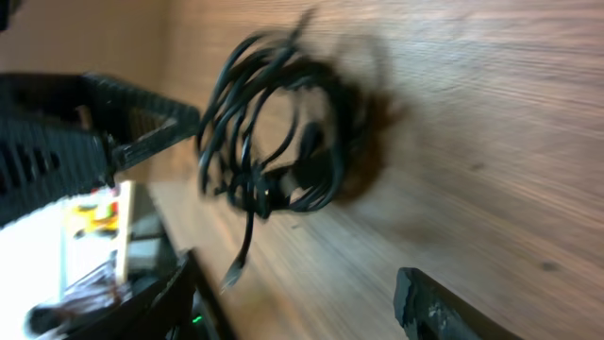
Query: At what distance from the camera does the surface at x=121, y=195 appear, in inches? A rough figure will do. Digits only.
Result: 77
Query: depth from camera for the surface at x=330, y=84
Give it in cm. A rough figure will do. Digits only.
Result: 22
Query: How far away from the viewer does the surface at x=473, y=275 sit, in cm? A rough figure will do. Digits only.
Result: 15
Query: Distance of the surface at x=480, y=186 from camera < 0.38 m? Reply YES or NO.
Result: YES
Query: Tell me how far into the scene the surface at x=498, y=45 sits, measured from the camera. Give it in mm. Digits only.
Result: 147
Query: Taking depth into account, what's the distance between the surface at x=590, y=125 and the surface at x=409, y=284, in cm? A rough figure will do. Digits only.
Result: 10
